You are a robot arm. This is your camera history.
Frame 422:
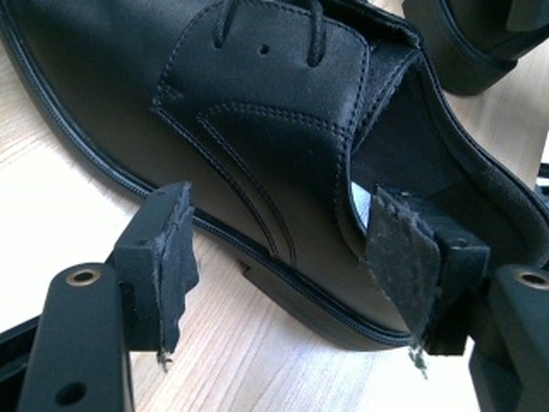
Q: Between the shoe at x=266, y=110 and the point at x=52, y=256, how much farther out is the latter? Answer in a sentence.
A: The camera's distance to the point at x=52, y=256 is greater than its distance to the shoe at x=266, y=110 by 2.6 centimeters.
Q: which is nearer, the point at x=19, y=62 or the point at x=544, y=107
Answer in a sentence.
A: Comparing the point at x=19, y=62 and the point at x=544, y=107, the smaller distance from the camera belongs to the point at x=19, y=62.
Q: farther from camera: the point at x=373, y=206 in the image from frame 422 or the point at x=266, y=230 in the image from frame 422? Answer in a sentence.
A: Of the point at x=373, y=206 in the image from frame 422 and the point at x=266, y=230 in the image from frame 422, the camera is farther from the point at x=266, y=230 in the image from frame 422.
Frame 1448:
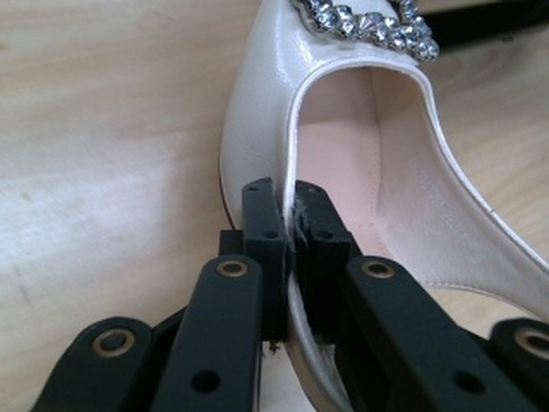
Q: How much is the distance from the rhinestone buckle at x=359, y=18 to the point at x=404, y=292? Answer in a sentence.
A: The real-world distance between the rhinestone buckle at x=359, y=18 and the point at x=404, y=292 is approximately 11.0 centimeters.
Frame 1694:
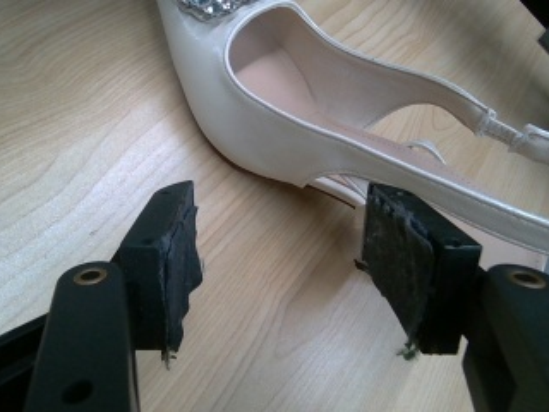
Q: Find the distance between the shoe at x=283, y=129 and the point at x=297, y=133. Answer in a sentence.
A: Between the shoe at x=283, y=129 and the point at x=297, y=133, the distance is 0.7 centimeters.
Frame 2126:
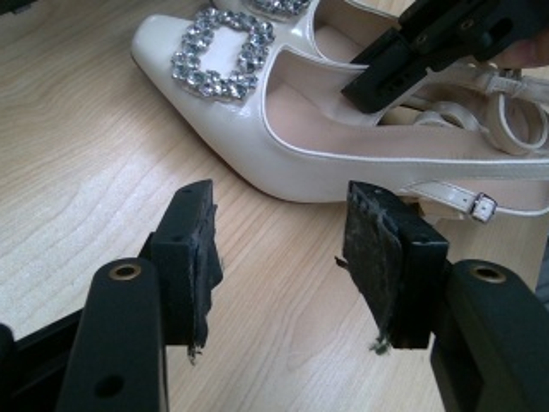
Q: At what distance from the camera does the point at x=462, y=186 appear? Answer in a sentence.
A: The photo places the point at x=462, y=186 at a depth of 18.4 centimeters.
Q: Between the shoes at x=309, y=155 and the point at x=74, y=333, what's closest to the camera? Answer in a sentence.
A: Between the shoes at x=309, y=155 and the point at x=74, y=333, the lens is nearest to the point at x=74, y=333.
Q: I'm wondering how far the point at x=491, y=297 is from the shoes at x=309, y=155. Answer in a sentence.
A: Going straight from the shoes at x=309, y=155 to the point at x=491, y=297 covers 12.0 centimeters.
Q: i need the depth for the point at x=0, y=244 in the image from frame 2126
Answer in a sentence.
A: The camera's distance to the point at x=0, y=244 in the image from frame 2126 comes out to 14.2 centimeters.
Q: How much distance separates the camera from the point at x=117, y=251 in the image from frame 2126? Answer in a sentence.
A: The point at x=117, y=251 in the image from frame 2126 sits 16.2 centimeters from the camera.
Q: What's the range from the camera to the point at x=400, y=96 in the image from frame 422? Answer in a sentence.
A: From where the picture was taken, the point at x=400, y=96 in the image from frame 422 is about 14.9 centimeters away.
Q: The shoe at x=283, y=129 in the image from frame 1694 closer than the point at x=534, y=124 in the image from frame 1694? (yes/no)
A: Yes
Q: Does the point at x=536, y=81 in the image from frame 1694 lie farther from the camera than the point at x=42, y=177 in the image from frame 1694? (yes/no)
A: Yes
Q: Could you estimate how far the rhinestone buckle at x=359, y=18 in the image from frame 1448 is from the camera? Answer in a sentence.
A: The rhinestone buckle at x=359, y=18 in the image from frame 1448 appears at a camera distance of 13.9 centimeters.
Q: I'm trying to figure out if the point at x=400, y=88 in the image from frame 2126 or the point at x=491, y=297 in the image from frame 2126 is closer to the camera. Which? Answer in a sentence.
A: Out of the point at x=400, y=88 in the image from frame 2126 and the point at x=491, y=297 in the image from frame 2126, closest to the camera is the point at x=491, y=297 in the image from frame 2126.
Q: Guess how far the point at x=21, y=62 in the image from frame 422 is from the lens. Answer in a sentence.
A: Judging by eye, the point at x=21, y=62 in the image from frame 422 is 15.8 centimeters from the camera.
